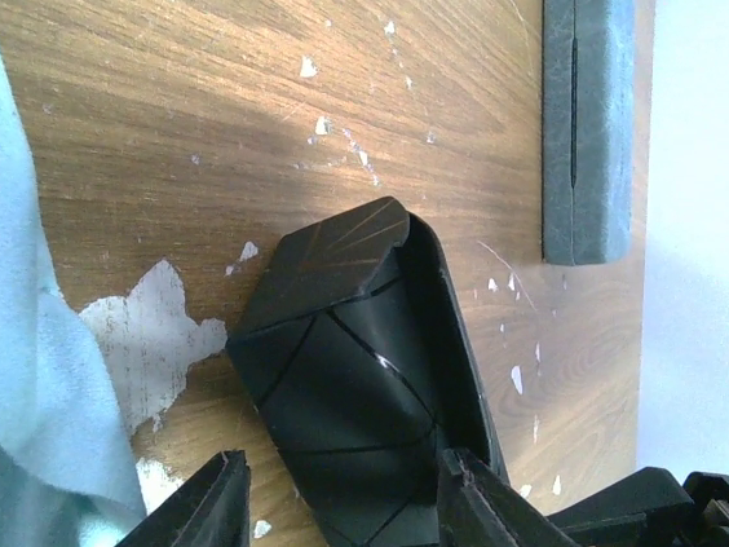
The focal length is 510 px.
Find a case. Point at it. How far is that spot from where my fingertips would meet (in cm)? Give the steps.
Where the fingertips would meet: at (344, 482), depth ≈ 9.5 cm
Case: at (356, 360), depth ≈ 9.4 cm
Ahead = object depth − fingertip depth = 9.4 − 9.5 = -0.1 cm
Right of the fingertips ≈ 0.2 cm
Down from the fingertips ≈ -2.3 cm
Total distance = √(ahead² + right² + down²) = √((-0.1)² + 0.2² + (-2.3)²) = 2.3 cm
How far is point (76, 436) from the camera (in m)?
0.068
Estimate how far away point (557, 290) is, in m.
0.317
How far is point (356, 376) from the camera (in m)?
0.095
